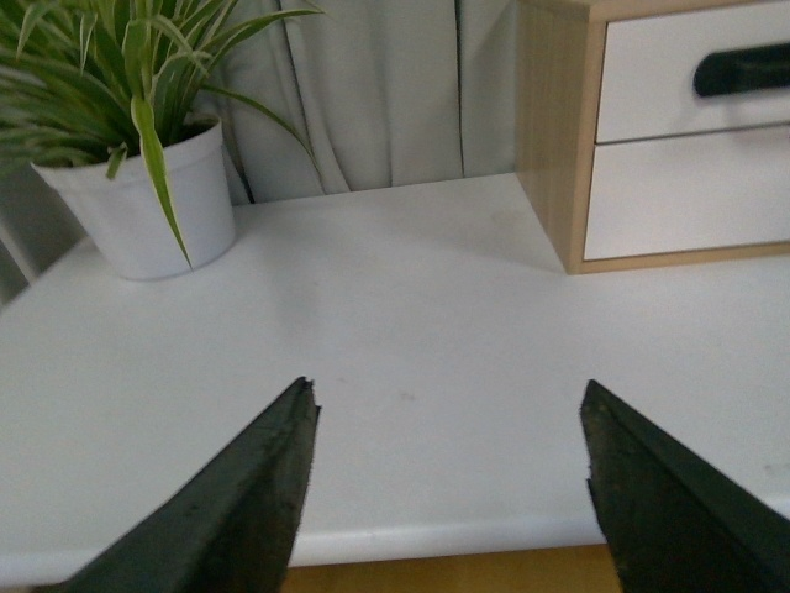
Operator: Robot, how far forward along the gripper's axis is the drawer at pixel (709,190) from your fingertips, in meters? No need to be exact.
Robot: ~0.29 meters
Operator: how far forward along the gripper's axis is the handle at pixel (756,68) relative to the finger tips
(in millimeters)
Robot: ~265 millimeters
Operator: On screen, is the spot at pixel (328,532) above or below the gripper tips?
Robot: below
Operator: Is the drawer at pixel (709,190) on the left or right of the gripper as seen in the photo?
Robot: right
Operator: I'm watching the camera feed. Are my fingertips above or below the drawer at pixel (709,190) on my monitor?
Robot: below
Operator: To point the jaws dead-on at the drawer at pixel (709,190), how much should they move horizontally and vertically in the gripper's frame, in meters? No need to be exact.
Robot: right by 0.24 meters, down by 0.04 meters
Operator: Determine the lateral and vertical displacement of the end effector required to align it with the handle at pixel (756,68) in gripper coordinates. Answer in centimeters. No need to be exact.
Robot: right by 22 centimeters, up by 4 centimeters
